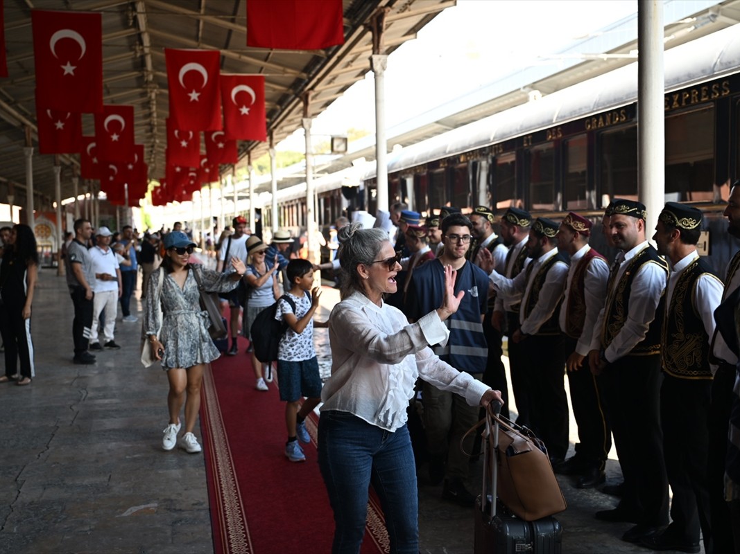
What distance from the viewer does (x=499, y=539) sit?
106 inches

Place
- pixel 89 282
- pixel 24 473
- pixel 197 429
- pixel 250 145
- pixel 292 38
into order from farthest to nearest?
pixel 250 145 > pixel 89 282 > pixel 292 38 > pixel 197 429 > pixel 24 473

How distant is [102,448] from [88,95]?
19.3ft

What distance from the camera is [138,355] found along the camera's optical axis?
10486 mm

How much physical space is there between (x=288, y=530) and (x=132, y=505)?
108 centimetres

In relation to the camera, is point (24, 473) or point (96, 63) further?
point (96, 63)

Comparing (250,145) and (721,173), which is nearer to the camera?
(721,173)

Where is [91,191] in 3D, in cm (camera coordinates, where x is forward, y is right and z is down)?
(4601, -1614, -497)

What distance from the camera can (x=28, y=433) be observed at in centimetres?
651

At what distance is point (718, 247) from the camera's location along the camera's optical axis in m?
7.24

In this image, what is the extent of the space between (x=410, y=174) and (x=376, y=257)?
13406mm

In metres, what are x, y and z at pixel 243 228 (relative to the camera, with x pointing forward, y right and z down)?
(11.33, -1.82, -0.70)

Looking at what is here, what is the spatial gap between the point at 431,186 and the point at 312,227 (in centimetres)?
384

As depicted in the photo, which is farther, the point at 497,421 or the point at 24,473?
the point at 24,473

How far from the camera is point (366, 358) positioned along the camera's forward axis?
294 cm

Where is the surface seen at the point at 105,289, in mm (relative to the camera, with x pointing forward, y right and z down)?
(10462, -3498, 160)

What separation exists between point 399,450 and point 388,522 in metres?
0.27

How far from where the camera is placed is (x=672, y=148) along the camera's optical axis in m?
8.04

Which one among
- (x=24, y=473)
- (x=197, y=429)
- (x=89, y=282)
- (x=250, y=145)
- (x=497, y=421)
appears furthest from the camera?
(x=250, y=145)

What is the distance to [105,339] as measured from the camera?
11255mm

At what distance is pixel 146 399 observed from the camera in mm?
7859

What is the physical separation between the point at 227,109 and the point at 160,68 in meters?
8.44

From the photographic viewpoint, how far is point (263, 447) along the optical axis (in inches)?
240
